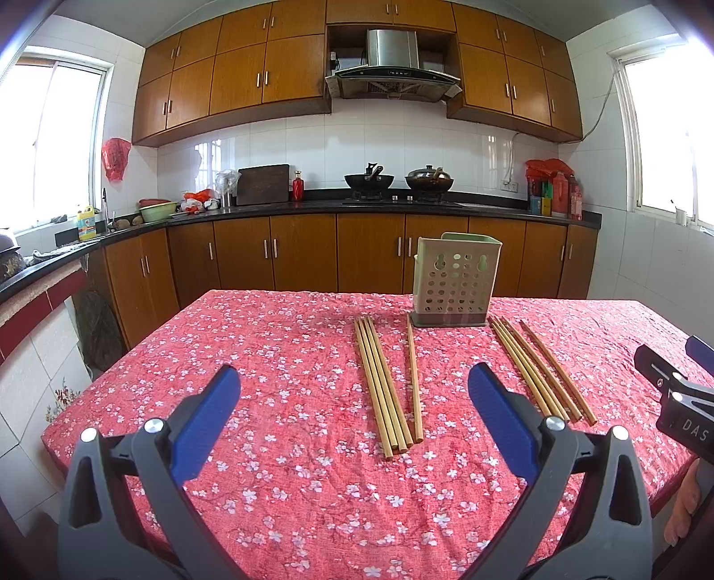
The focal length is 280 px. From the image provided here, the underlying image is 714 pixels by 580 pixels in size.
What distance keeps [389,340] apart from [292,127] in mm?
2019

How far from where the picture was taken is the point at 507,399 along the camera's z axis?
7.8 cm

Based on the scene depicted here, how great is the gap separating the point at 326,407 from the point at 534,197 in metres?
2.281

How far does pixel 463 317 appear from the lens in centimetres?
43.1

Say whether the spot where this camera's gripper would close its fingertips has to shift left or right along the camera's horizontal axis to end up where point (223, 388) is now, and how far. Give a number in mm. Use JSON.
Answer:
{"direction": "left", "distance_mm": 51}

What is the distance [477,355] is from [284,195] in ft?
6.248

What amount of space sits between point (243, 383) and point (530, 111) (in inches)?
89.65

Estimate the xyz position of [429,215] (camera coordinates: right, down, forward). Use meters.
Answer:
(0.413, -0.429, 1.475)

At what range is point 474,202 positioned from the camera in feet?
6.493

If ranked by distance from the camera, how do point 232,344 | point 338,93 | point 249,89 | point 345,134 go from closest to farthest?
point 232,344, point 249,89, point 338,93, point 345,134

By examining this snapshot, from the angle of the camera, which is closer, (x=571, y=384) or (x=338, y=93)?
(x=571, y=384)

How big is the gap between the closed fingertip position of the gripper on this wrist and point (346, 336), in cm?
28.5

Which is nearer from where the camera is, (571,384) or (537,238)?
(571,384)

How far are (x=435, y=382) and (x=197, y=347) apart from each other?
0.339 meters

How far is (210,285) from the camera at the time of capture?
1637 millimetres

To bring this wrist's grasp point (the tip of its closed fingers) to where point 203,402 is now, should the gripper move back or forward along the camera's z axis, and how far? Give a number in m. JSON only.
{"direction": "back", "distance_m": 0.053}

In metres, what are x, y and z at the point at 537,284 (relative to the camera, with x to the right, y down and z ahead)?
(1.257, -0.049, 1.604)

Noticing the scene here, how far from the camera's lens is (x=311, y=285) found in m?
1.625

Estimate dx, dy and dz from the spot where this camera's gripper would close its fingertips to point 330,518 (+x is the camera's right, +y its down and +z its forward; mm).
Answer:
(-19, 131, 18)

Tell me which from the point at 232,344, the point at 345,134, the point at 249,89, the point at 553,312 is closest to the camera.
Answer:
the point at 232,344

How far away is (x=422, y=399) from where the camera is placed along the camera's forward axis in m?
0.279

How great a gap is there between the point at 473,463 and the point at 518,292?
5.756 feet

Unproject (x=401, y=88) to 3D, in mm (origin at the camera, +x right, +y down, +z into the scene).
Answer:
(312, -1400, 1496)

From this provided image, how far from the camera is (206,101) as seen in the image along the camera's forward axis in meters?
1.385

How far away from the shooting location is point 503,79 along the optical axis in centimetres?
130.2

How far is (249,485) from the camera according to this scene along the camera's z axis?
0.170 m
